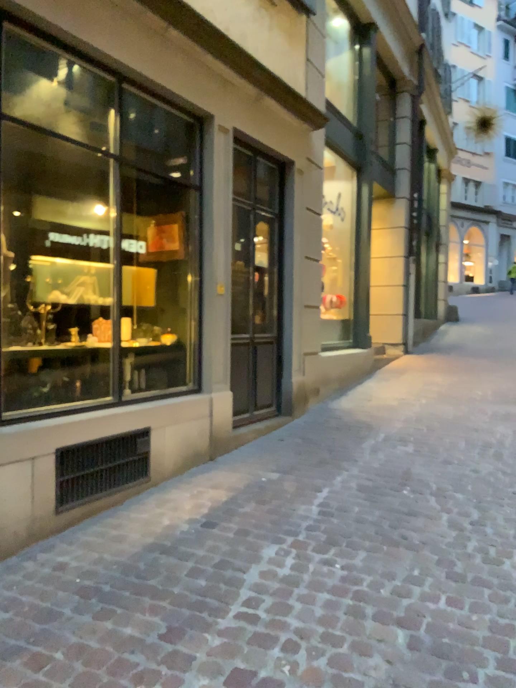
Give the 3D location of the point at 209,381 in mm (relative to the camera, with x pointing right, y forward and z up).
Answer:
(-350, 4273, -334)

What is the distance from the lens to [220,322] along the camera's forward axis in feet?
14.0

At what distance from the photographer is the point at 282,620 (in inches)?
86.3

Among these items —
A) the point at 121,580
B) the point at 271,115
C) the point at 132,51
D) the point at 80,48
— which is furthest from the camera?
the point at 271,115

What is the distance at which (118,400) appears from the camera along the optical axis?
3.51m

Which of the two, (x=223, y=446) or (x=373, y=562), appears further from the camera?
(x=223, y=446)

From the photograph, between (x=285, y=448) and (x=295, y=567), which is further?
(x=285, y=448)

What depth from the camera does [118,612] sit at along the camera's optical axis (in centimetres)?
224

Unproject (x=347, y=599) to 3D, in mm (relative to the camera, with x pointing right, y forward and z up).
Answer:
(362, 2334, -1061)

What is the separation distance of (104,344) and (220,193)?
1471 millimetres

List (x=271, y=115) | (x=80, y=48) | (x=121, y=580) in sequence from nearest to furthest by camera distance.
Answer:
(x=121, y=580), (x=80, y=48), (x=271, y=115)

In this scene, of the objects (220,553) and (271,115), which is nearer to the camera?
(220,553)

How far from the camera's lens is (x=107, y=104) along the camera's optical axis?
3.46 metres

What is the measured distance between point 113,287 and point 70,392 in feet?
2.22

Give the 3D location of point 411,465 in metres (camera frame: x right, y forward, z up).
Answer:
(1.06, 3.96, -0.88)

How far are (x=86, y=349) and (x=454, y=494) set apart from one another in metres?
2.42

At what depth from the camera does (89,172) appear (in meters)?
3.53

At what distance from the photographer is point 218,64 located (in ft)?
13.5

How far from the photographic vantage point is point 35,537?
2.85 m

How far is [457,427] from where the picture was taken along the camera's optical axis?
16.0 feet

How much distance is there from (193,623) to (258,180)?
3.49 metres

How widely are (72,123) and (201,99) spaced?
1.10 metres

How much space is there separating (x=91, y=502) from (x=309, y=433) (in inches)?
83.0
